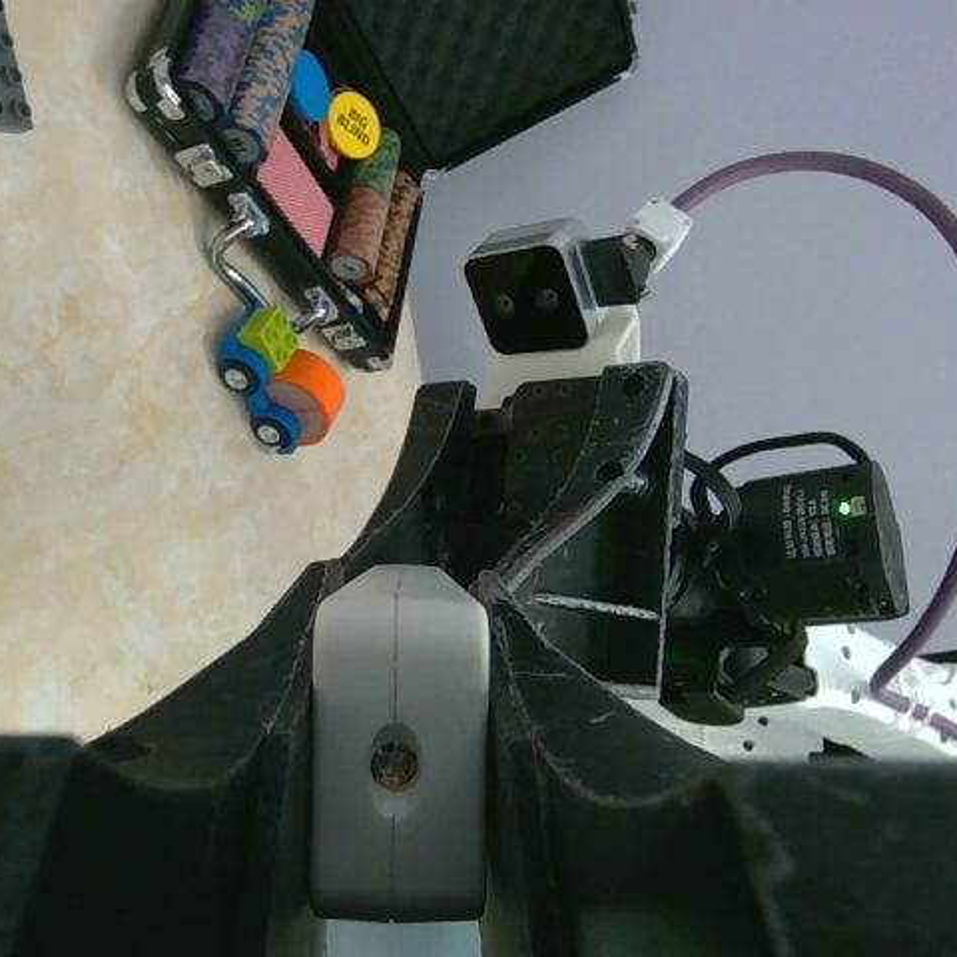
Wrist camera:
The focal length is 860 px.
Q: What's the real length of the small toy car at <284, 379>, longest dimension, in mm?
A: I'd guess 95 mm.
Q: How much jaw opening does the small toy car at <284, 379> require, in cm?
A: Looks like 5.6 cm.
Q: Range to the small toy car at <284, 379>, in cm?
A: About 56.9 cm.
